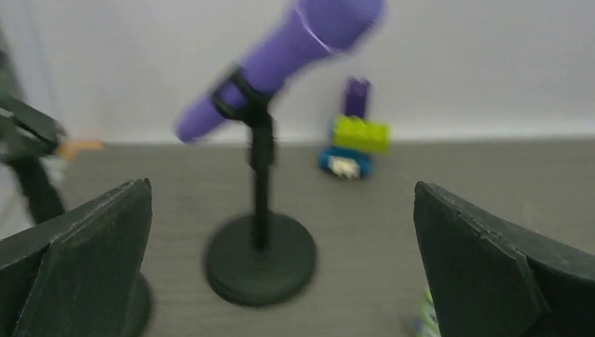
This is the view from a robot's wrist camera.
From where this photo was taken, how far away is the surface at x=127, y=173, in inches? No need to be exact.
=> 22
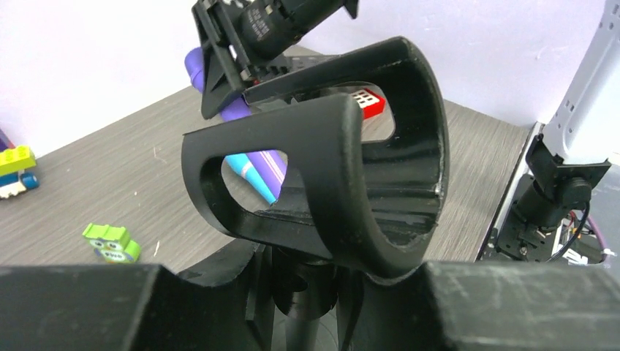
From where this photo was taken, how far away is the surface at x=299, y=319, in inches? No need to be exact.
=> 4
